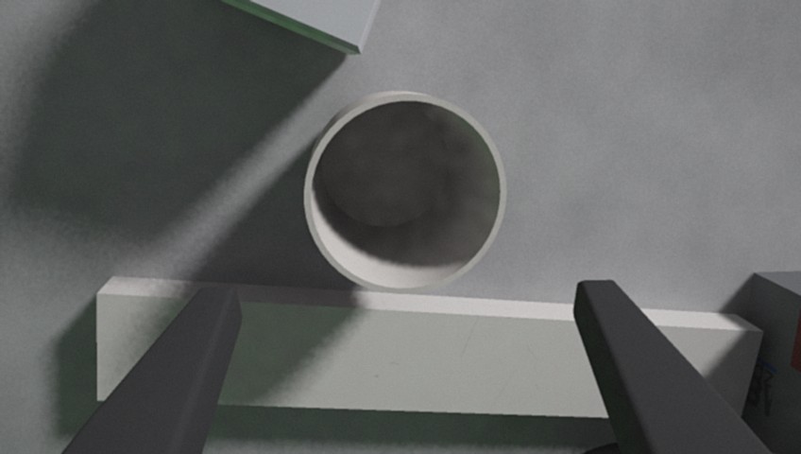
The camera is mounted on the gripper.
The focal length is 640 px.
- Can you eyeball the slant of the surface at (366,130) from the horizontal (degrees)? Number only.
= 0
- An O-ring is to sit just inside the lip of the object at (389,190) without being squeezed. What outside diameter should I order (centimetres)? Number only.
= 4
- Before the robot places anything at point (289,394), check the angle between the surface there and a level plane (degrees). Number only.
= 0
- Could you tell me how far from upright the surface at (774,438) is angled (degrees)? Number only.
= 0
